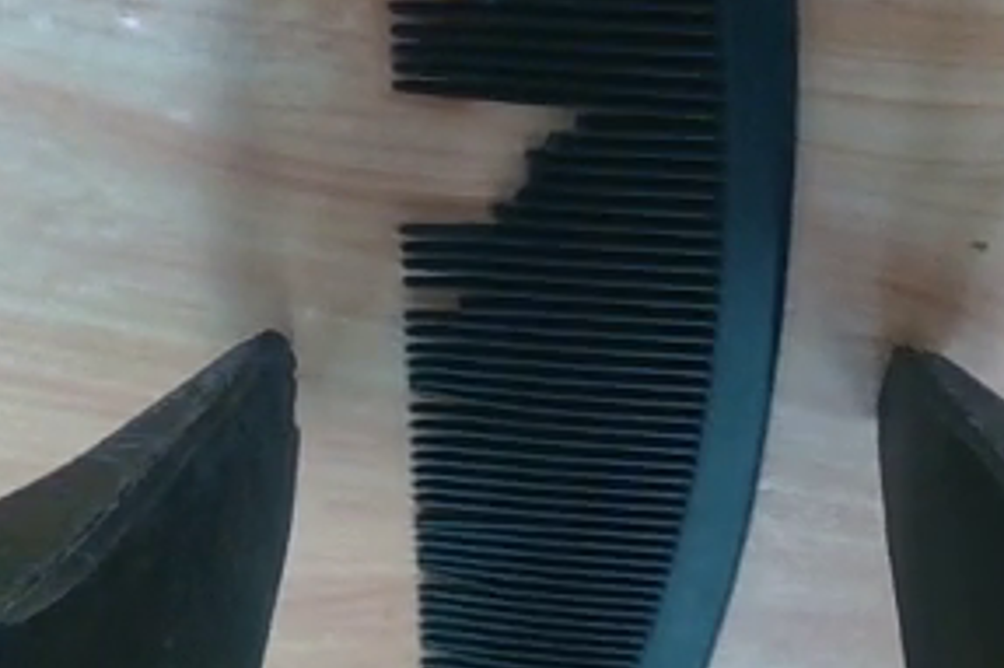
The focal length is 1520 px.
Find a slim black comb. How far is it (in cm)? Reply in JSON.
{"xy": [610, 8], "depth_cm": 12.8}
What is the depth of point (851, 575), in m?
0.17
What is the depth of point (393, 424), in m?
0.16
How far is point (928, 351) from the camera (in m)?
0.15
